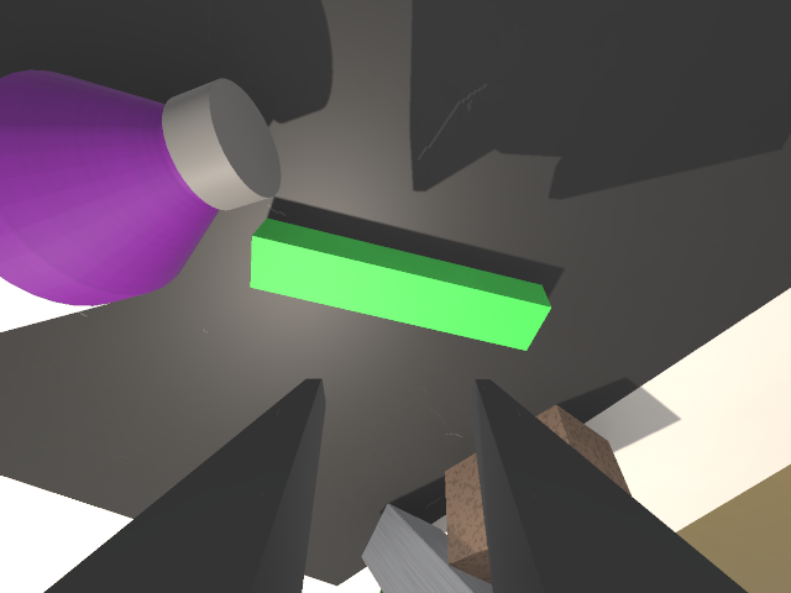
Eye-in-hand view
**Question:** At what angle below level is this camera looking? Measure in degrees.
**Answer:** 55

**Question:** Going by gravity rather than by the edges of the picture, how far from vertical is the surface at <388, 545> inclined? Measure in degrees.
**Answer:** 0

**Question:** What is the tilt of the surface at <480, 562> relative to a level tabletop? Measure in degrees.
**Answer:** 0

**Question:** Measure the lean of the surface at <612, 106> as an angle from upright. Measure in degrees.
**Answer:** 90

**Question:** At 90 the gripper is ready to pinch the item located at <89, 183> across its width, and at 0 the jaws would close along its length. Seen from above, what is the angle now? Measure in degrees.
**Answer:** 18

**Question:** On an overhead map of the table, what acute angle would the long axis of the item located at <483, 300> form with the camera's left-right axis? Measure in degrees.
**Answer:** 13

